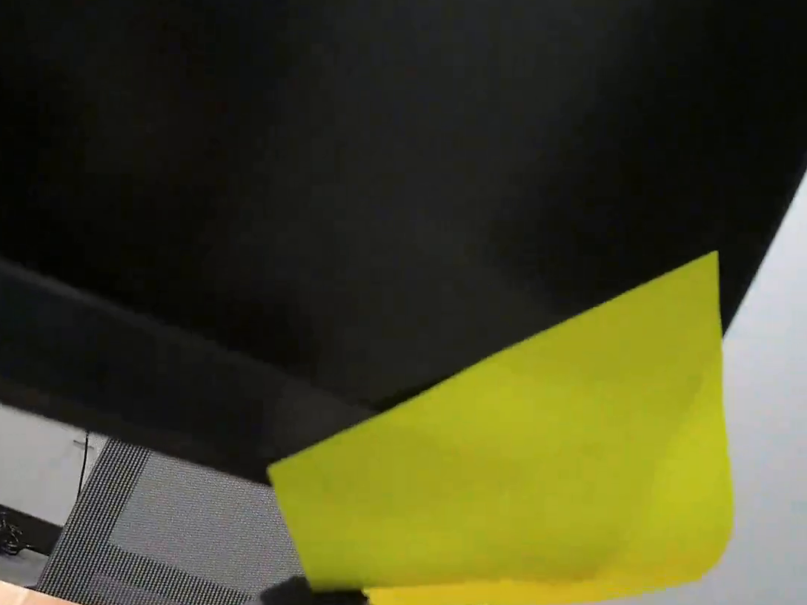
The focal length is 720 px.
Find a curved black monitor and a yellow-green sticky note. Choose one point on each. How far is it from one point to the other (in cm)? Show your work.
Curved black monitor: at (193, 60), depth ≈ 6.7 cm
Yellow-green sticky note: at (562, 474), depth ≈ 10.6 cm
Gap across the image ≈ 6.5 cm
Depth gap = 10.6 - 6.7 = 3.9 cm
Straight-line distance = √(gap across the image² + depth gap²) = √(6.5² + 3.9²) = 7.6 cm
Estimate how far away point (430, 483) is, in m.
0.098
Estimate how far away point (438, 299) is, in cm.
8.9
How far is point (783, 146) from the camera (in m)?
0.103
